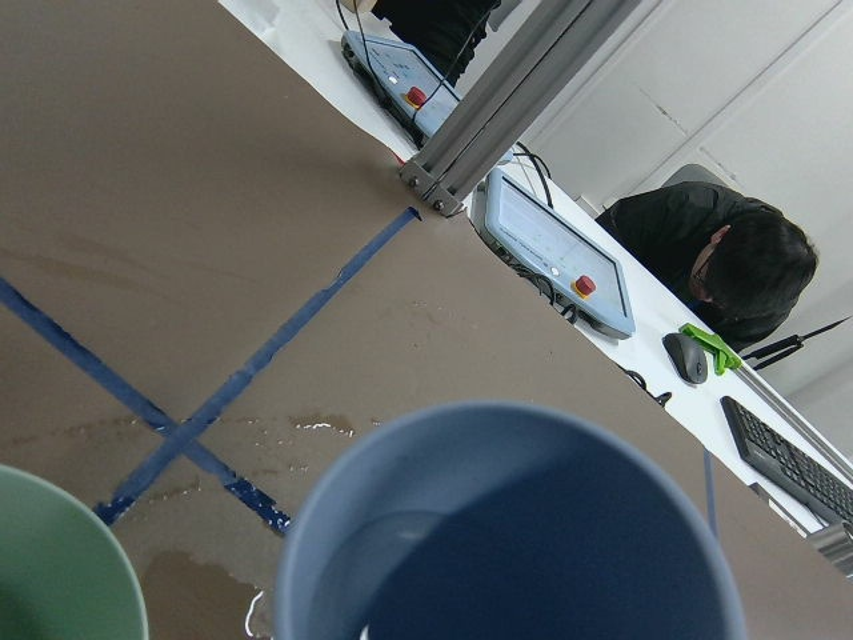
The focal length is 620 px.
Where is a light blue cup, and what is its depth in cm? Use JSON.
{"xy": [487, 514], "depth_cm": 17.5}
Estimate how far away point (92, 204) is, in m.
0.35
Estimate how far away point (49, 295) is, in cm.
29.6
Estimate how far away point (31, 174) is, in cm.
33.4
